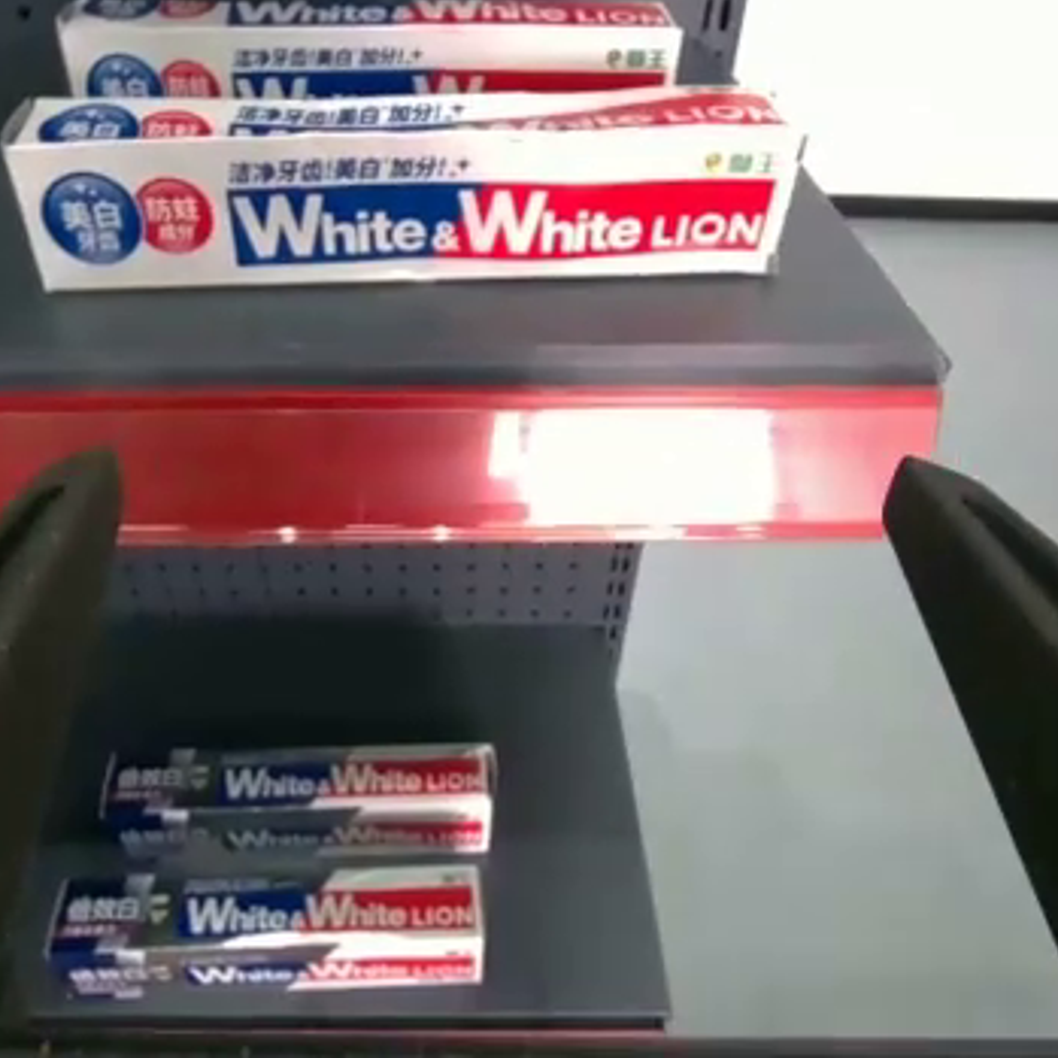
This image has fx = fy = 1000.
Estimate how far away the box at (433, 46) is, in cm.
34.0
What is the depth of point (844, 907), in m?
1.08
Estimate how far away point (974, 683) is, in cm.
10.7
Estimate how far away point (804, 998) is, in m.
1.02
